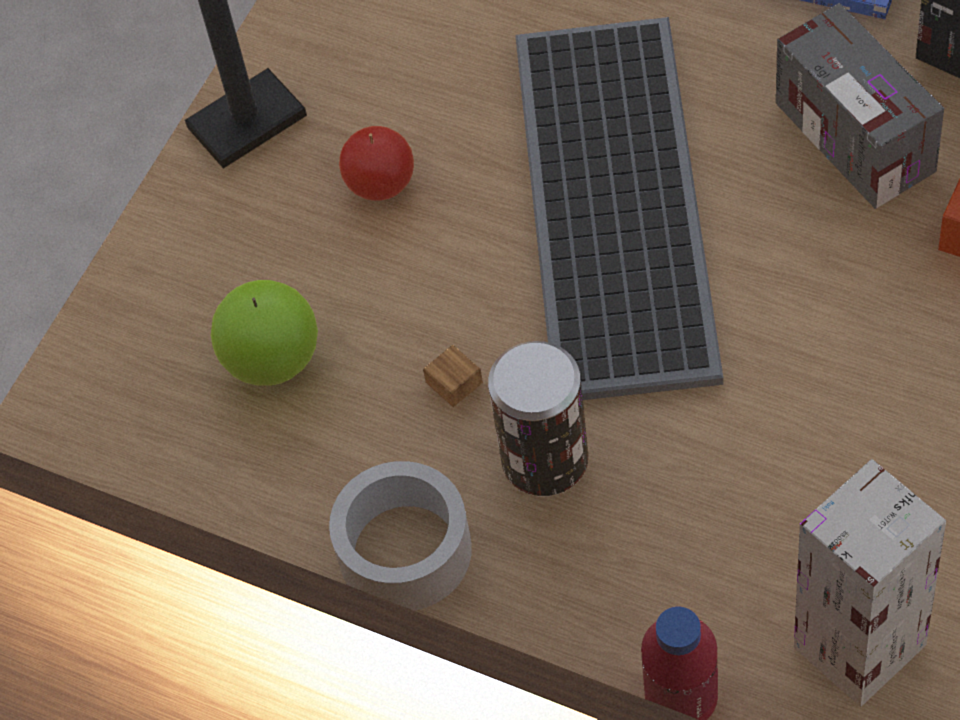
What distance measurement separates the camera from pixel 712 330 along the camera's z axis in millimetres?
1835

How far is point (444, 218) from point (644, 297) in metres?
0.187

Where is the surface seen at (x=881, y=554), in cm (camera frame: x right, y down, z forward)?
(25.7, 12.5, 152.6)

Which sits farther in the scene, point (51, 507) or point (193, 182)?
point (193, 182)

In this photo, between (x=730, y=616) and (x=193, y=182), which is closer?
(x=730, y=616)

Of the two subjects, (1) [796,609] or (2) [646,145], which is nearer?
(1) [796,609]

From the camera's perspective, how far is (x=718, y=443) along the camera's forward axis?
1.799 metres

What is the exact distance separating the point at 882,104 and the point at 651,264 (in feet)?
0.712

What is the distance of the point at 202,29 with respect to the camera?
309.8cm

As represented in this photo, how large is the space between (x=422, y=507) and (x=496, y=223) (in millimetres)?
264

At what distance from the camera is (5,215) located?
2.968 m

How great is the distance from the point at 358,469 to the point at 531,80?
0.381 meters

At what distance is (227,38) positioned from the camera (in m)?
1.892

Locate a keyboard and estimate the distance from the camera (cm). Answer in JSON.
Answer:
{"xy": [617, 209], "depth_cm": 190.3}

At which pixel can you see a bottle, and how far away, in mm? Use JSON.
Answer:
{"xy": [681, 663], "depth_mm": 1605}

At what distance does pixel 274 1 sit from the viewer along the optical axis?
6.787 feet

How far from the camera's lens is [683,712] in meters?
1.654

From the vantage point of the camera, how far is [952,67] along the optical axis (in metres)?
1.951

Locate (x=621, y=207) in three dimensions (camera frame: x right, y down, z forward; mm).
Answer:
(113, -122, 1900)
